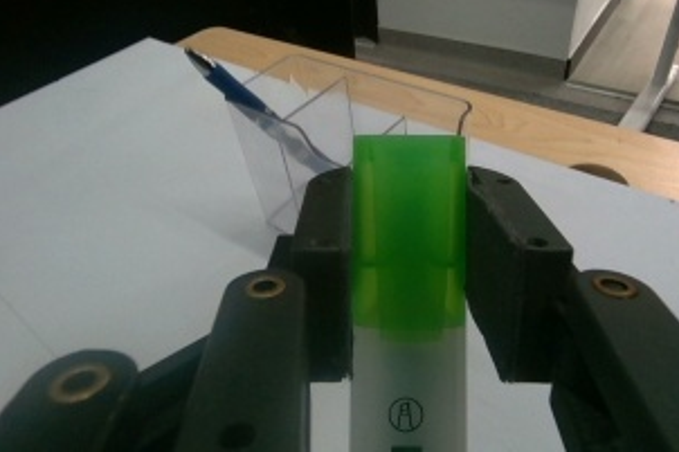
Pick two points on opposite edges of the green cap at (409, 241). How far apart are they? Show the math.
Actual size ≈ 3.9 cm
Edges: (409, 136), (409, 338)
Size in the image = 338 − 136 = 202 px
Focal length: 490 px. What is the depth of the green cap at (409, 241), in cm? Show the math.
Distance = focal length × actual size ÷ size in the image = 490 × 3.9 ÷ 202 = 9.5 cm
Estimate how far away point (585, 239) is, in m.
0.300
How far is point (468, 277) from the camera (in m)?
0.094
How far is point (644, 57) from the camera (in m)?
1.751
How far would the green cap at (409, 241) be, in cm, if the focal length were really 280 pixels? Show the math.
Distance = focal length × actual size ÷ size in the image = 280 × 3.9 ÷ 202 = 5.4 cm
